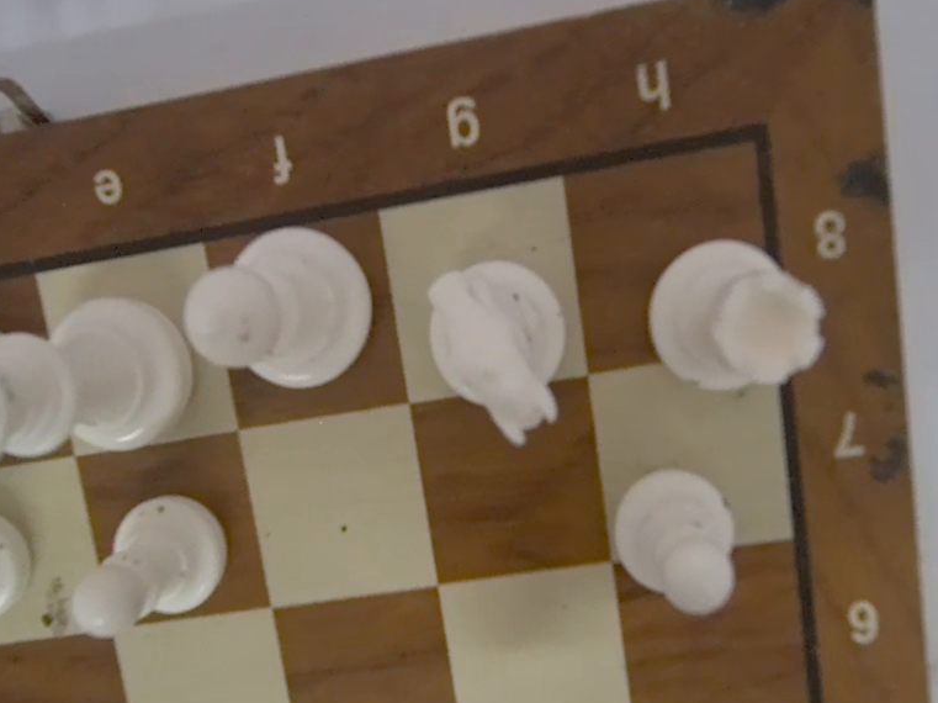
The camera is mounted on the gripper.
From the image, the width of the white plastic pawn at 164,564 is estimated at 1.4 centimeters.
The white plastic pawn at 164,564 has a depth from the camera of 11.3 centimeters.
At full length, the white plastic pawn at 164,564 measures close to 2.1 centimeters.
